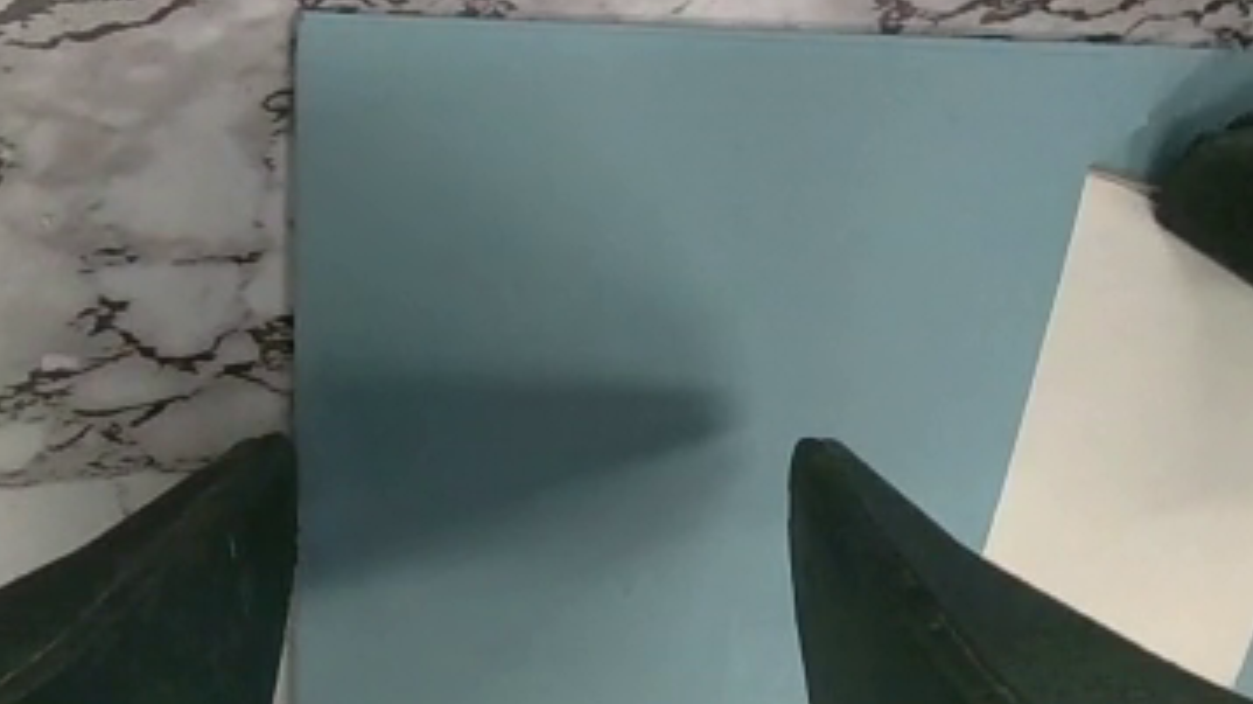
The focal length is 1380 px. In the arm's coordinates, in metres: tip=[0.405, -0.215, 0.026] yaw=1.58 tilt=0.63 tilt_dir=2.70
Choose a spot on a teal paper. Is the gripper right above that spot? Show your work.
Teal paper: pixel (537, 471)
Where the gripper would land: (511, 430)
Gap right in the picture ≈ 0.003 m
Gap up in the picture ≈ -0.006 m
Picture right, in the arm's axes = (cos(yaw), sin(yaw)) = (cos(1.58), sin(1.58)) = (-0.009, 1.000)
Picture up, in the arm's axes = (-sin(yaw), cos(yaw)) = (-1.000, -0.009)
Move = gap right × picture right + gap up × picture up = 0.003 × (-0.009, 1.000) + (-0.006) × (-1.000, -0.009) = (0.006, 0.003) m
Goal = tip + move = (0.405, -0.215) + (0.006, 0.003) = (0.411, -0.212) m
Length of the move = √(0.006² + 0.003²) = 0.007 m
Lined up (within 0.02 m)? 0.007 < 0.02, so yes
